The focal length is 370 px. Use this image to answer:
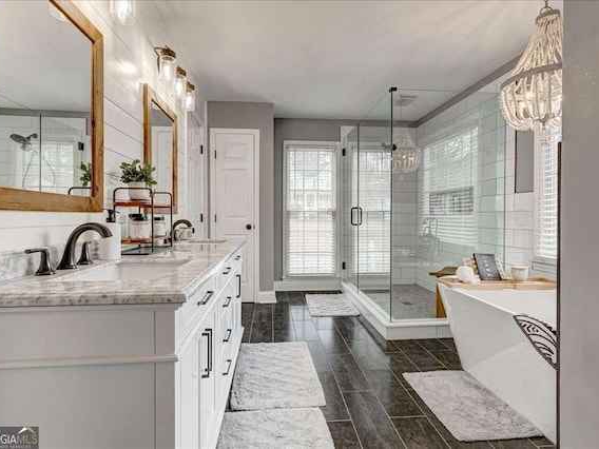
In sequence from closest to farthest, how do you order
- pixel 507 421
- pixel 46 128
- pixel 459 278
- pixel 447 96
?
pixel 46 128 → pixel 507 421 → pixel 459 278 → pixel 447 96

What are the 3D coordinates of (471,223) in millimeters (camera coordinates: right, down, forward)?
(1712, -5, 3662)

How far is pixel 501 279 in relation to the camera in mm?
3013

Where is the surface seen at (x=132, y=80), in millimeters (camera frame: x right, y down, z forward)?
(-977, -843, 2214)

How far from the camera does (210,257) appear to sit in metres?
1.73

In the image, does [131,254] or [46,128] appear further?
[131,254]

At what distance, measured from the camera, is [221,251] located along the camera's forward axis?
6.69ft

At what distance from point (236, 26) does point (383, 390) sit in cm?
278

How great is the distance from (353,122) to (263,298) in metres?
2.83

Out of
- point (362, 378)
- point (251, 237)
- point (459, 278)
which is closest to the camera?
point (362, 378)

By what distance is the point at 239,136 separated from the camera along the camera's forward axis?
15.4 ft

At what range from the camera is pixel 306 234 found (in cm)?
548

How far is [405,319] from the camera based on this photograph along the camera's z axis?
3.33 m

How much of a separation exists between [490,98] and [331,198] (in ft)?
8.32

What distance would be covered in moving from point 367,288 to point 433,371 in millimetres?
1722

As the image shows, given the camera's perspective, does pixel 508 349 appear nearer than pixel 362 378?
Yes

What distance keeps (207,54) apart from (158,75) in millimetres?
808

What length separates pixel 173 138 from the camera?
3029mm

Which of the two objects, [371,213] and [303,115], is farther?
[303,115]

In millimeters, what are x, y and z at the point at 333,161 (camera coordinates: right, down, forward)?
(506, -921, 5473)

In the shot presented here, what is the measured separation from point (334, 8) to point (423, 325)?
8.57 feet

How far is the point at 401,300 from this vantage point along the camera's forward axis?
3.56 metres

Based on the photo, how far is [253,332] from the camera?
349 cm
